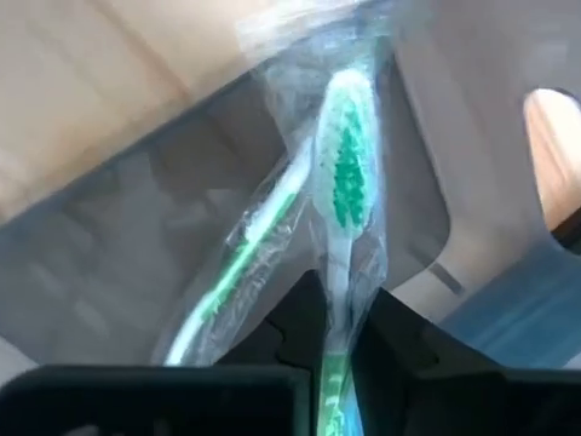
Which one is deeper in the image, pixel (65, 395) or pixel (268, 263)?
pixel (268, 263)
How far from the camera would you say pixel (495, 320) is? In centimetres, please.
20.5 centimeters
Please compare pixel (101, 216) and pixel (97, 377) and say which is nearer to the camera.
pixel (97, 377)
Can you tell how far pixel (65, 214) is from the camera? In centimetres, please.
13.5 centimeters
